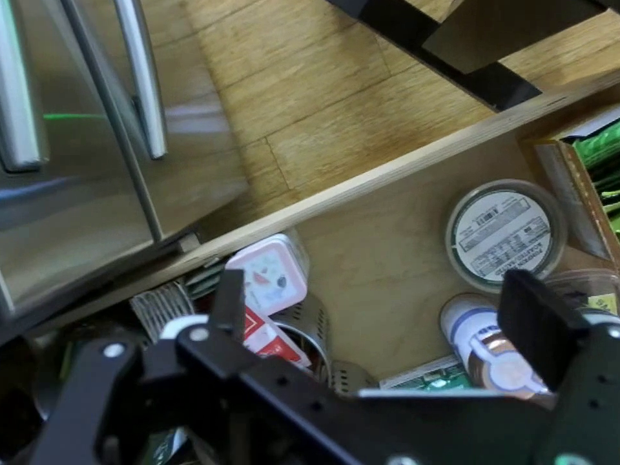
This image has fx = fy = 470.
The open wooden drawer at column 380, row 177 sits 18.7 inches from the camera.
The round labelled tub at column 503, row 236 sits 19.8 inches from the camera.
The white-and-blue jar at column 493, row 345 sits 17.7 inches from the camera.
